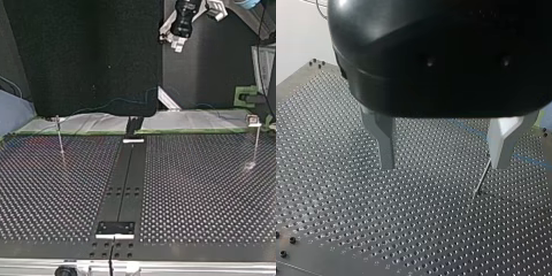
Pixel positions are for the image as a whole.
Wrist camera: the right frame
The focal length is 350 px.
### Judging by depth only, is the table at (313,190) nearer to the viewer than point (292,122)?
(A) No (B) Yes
B

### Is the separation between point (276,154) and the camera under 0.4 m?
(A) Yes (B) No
B

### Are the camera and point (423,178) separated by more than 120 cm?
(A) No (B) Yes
A

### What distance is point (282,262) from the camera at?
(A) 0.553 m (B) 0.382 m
A

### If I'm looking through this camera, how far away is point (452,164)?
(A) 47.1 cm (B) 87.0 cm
B

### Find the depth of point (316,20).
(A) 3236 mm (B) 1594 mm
B

